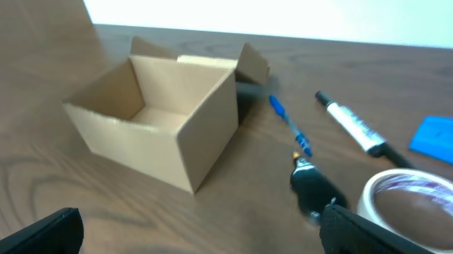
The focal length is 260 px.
How far does the hand have to reach forward to get level with the tape roll at column 415, row 181?
Answer:
Roughly 14.3 centimeters
How far does the hand have to reach forward to get level with the blue pen at column 303, row 141?
Answer:
Roughly 22.7 centimeters
How far does the hand have to reach forward to get level with the box at column 152, row 114?
Answer:
Roughly 35.3 centimeters
What's the lateral misalignment of the tape roll at column 415, row 181 relative to the jaws?
Answer:
Right by 22.0 centimeters
Left or right: where is the blue pen at column 303, row 141 relative to the jaws?
Answer:
Right
Left/right offset of the box at column 152, row 114 with respect to the end effector?
Answer:
Left by 8.4 centimeters
